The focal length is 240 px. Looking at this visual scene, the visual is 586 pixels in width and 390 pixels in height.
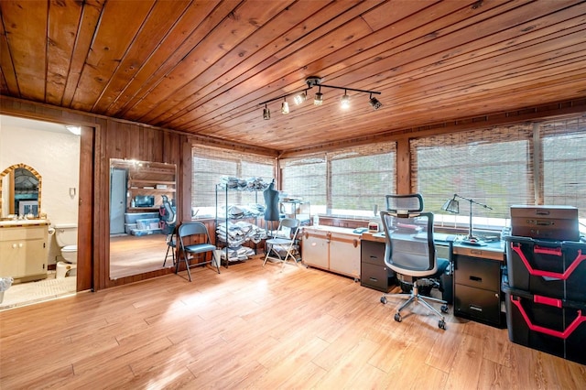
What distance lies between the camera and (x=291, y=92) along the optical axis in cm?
248

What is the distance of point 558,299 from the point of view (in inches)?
78.3

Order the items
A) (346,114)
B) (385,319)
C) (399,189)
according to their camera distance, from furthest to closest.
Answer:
(399,189) → (346,114) → (385,319)

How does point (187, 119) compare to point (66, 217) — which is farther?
point (66, 217)

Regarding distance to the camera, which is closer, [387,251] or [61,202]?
[387,251]

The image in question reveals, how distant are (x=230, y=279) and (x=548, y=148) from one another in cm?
442

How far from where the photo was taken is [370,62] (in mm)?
1913

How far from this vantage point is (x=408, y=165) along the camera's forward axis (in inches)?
146

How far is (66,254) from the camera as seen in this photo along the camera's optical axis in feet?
12.2

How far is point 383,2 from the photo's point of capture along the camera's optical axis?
4.31 feet

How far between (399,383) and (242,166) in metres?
4.24

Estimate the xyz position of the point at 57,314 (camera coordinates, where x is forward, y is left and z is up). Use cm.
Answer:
(258, 255, -129)

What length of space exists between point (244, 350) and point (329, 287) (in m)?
1.63

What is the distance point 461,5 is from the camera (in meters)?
1.33

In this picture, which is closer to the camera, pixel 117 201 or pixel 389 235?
pixel 389 235

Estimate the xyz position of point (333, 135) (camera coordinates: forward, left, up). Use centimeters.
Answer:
(421, -72, 106)

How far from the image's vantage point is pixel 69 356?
1922mm

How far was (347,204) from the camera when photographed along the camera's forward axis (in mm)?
4500

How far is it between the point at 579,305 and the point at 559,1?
2195 mm

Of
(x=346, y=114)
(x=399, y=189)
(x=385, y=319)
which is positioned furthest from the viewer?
(x=399, y=189)

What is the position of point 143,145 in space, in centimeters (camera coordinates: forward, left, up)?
(365, 229, 76)

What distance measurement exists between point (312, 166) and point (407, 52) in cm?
334

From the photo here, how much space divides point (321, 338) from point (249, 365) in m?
0.70
